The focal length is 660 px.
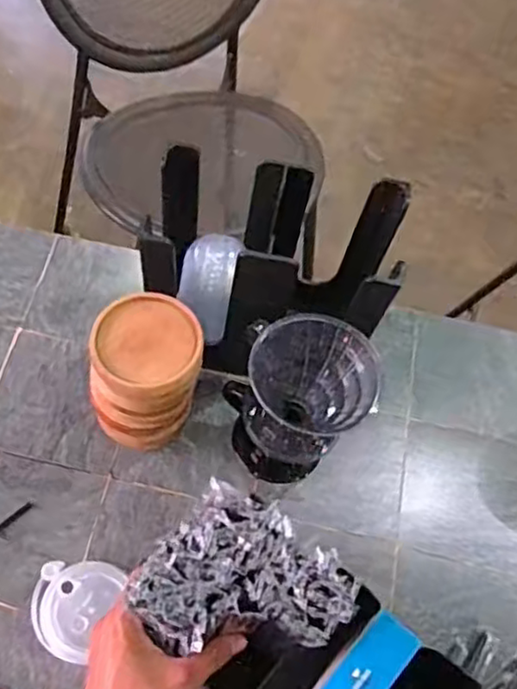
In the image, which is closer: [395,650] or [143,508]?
[395,650]

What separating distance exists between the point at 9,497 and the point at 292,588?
1.149 feet

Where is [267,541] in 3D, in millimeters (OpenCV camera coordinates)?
(6, 132, 431)

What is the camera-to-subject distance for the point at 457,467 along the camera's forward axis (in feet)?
2.391

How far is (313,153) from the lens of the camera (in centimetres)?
124.1

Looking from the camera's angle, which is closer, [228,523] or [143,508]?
[228,523]

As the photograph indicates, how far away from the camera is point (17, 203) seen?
7.309 feet

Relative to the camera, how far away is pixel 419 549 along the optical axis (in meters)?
0.669

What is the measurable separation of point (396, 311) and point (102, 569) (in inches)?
18.51

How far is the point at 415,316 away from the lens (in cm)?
83.7

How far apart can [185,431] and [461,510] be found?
0.981 ft

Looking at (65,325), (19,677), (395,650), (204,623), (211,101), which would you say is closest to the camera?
(204,623)

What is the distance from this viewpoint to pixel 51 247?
2.715 ft

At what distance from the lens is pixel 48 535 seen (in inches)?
24.53

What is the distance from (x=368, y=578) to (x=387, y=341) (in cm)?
28.5

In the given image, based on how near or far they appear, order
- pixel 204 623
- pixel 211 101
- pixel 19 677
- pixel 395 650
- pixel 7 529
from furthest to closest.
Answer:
1. pixel 211 101
2. pixel 7 529
3. pixel 19 677
4. pixel 395 650
5. pixel 204 623

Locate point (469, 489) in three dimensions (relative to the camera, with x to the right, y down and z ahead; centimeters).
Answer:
(22.2, 15.6, 71.5)

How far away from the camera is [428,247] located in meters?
2.619

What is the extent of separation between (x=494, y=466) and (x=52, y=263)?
1.851 ft

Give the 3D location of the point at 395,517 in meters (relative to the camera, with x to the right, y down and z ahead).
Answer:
(0.140, 0.180, 0.685)

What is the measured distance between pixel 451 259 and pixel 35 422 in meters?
2.164

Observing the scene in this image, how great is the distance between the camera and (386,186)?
67.0 cm

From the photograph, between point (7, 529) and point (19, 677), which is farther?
point (7, 529)
